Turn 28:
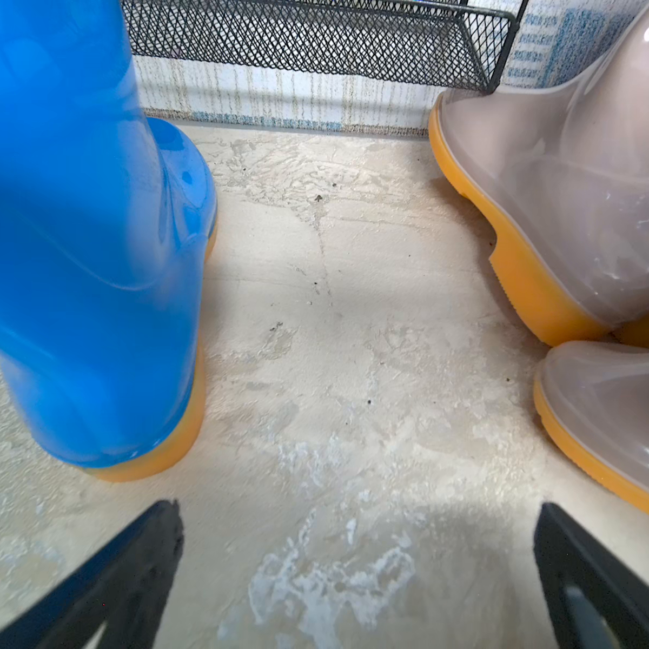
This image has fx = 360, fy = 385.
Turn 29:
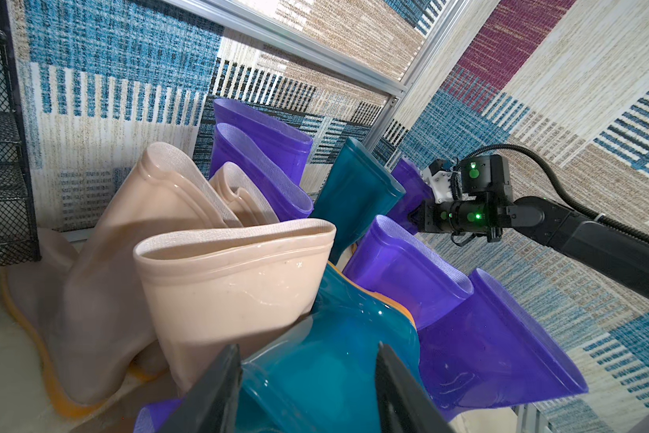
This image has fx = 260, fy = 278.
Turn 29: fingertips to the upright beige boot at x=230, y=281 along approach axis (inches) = 3.7
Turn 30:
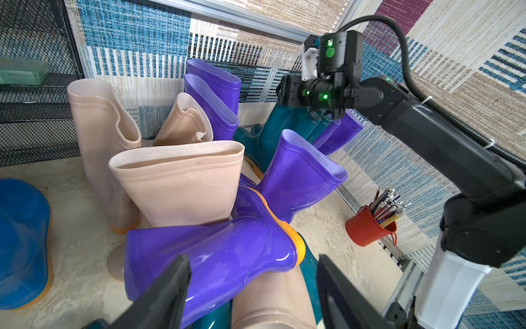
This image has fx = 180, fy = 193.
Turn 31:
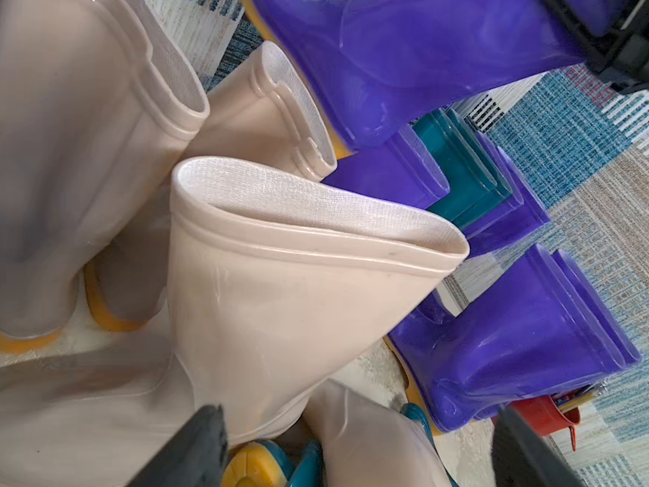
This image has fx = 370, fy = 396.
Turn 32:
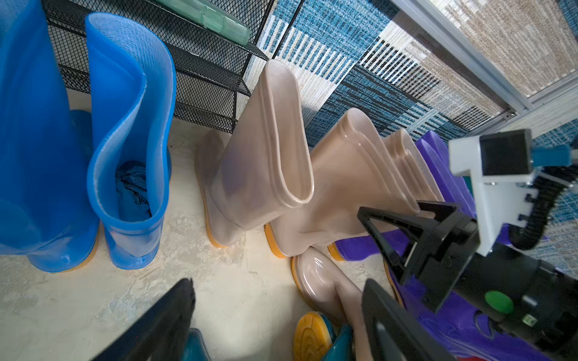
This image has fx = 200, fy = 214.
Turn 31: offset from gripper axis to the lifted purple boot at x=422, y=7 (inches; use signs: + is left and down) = (-2.0, -3.7)
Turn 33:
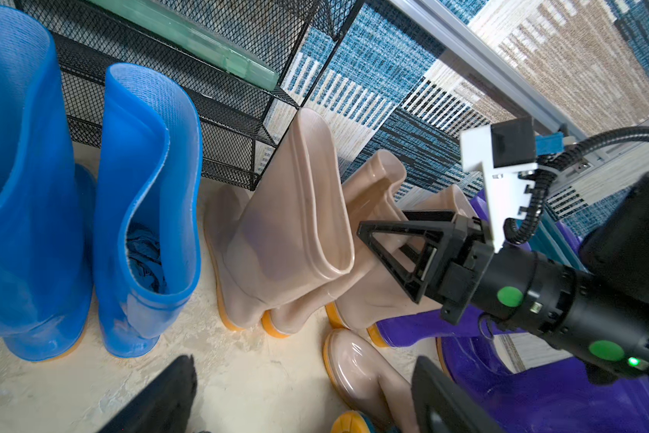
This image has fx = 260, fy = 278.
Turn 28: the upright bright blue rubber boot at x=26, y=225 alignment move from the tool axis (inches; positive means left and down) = (+2.8, -2.7)
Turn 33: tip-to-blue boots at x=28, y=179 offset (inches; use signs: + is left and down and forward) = (+5.4, -1.9, +2.4)
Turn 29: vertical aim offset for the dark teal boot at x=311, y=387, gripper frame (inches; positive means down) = +3.7
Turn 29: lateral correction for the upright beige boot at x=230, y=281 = left
